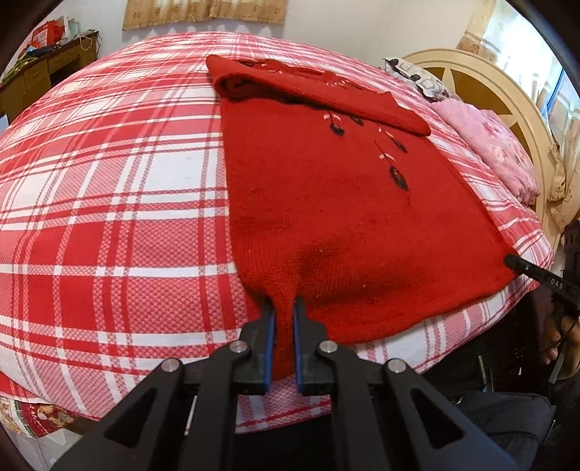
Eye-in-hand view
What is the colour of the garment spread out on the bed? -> Dark red
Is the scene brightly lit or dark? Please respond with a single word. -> Bright
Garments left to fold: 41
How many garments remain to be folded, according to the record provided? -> There are 41 garments left to fold.
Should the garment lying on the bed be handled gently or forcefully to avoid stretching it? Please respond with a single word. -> Gently
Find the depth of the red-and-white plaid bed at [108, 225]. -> About 112 mm.
